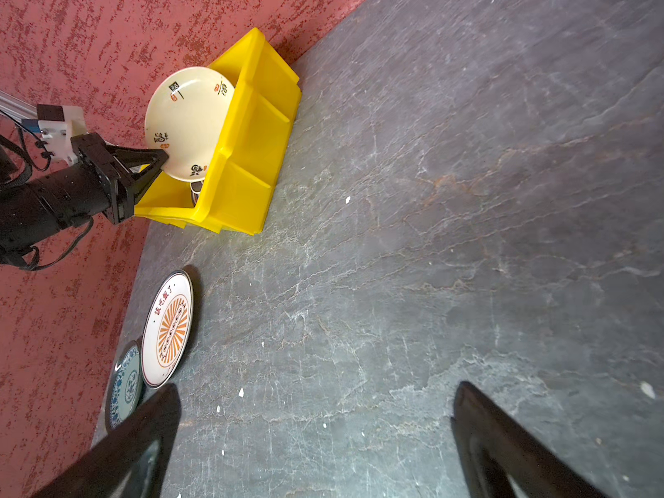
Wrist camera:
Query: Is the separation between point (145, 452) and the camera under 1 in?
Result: no
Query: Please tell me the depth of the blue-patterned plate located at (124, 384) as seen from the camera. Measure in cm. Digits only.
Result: 52.2
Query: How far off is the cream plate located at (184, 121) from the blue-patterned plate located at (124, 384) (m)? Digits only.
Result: 0.480
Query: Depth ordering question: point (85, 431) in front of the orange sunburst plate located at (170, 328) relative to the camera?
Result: no
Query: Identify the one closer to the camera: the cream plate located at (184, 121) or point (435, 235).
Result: point (435, 235)
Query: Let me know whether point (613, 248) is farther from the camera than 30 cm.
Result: no
